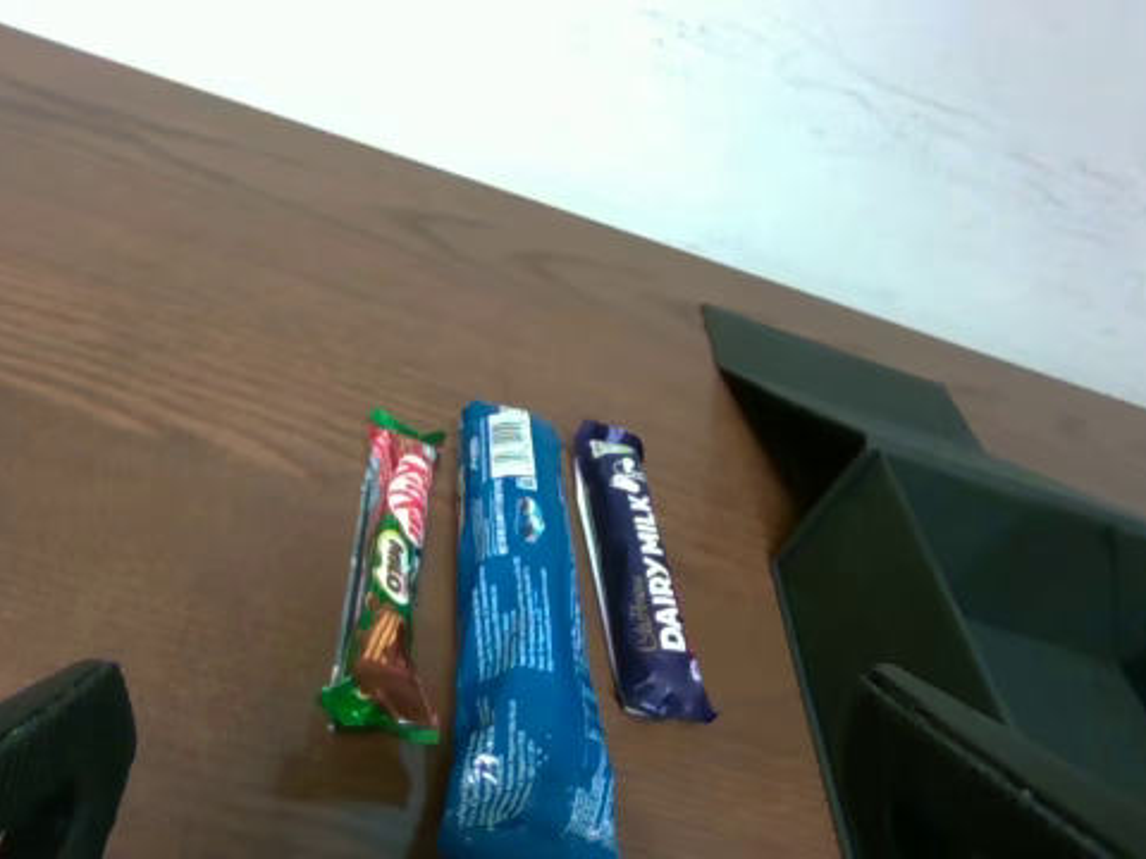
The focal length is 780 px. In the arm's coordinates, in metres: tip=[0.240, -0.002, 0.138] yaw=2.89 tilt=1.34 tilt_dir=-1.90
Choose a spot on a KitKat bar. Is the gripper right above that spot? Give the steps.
KitKat bar: pixel (371, 695)
Spot straight below the gripper: below the image
Gap right in the image ≈ 0.008 m
Gap up in the image ≈ 0.075 m
Image right, in the arm's axes = (cos(yaw), sin(yaw)) = (cos(2.89), sin(2.89)) = (-0.969, 0.249)
Image up, in the arm's axes = (-sin(yaw), cos(yaw)) = (-0.249, -0.969)
Move = gap right × image right + gap up × image up = 0.008 × (-0.969, 0.249) + 0.075 × (-0.249, -0.969) = (-0.026, -0.071) m
Goal = tip + move = (0.240, -0.002) + (-0.026, -0.071) = (0.214, -0.073) m
Length of the move = √((-0.026)² + (-0.071)²) = 0.076 m
Lined up (within 0.02 m)? 0.076 ≥ 0.02, so no
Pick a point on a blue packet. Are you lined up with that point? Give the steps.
Blue packet: pixel (531, 783)
Spot straight below the gripper: below the image
Gap right in the image ≈ 0.052 m
Gap up in the image ≈ 0.050 m
Image right, in the arm's axes = (cos(yaw), sin(yaw)) = (cos(2.89), sin(2.89)) = (-0.969, 0.249)
Image up, in the arm's axes = (-sin(yaw), cos(yaw)) = (-0.249, -0.969)
Move = gap right × image right + gap up × image up = 0.052 × (-0.969, 0.249) + 0.050 × (-0.249, -0.969) = (-0.063, -0.036) m
Goal = tip + move = (0.240, -0.002) + (-0.063, -0.036) = (0.177, -0.038) m
Length of the move = √((-0.063)² + (-0.036)²) = 0.073 m
Lined up (within 0.02 m)? 0.073 ≥ 0.02, so no
